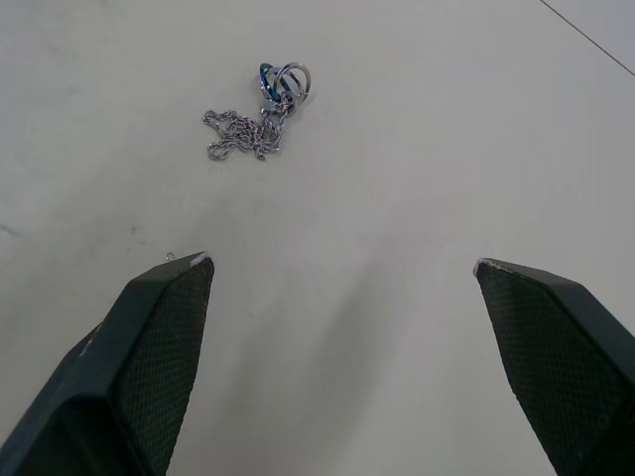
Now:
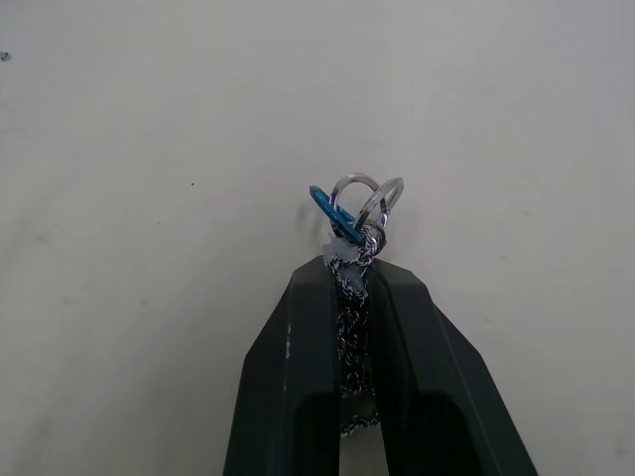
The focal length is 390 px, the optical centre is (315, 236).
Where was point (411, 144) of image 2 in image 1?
[346, 51]
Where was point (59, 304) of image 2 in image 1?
[97, 32]
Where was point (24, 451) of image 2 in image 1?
[57, 89]
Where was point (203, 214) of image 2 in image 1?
[200, 28]
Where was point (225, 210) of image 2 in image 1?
[214, 32]
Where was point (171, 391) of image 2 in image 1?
[144, 100]
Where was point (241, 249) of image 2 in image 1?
[214, 55]
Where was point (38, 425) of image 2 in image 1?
[68, 82]
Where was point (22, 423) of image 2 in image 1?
[60, 77]
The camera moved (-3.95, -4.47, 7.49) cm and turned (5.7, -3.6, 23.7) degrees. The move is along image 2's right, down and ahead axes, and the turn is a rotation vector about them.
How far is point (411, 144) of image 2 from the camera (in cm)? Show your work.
Match in image 1: (346, 51)
Lens distortion: small
Without the rotation = (346, 51) rotated by (-5.7, 3.6, -23.7) degrees = (302, 94)
Shift in x = 302 - 411 = -109 px
Pixels from centre = 302 - 315 = -13 px
Depth = (focal length * move right - pixels from centre * move ahead) / shift = (390 * (-3.95) - (-13) * 7.49) / (-109) = (-1540.5 - (-97.37)) / (-109) = -1443.13 / (-109) = 13.2 cm
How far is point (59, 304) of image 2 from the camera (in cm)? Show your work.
Match in image 1: (97, 32)
Lens distortion: small
Without the rotation = (97, 32) rotated by (-5.7, 3.6, -23.7) degrees = (83, 175)
Shift in y = 175 - 304 = -129 px
Pixels from centre = 175 - 236 = -61 px
Depth = (focal length * move down - pixels from centre * move ahead) / shift = (390 * (-4.47) - (-61) * 7.49) / (-129) = (-1743.3 - (-456.89)) / (-129) = -1286.41 / (-129) = 10.0 cm
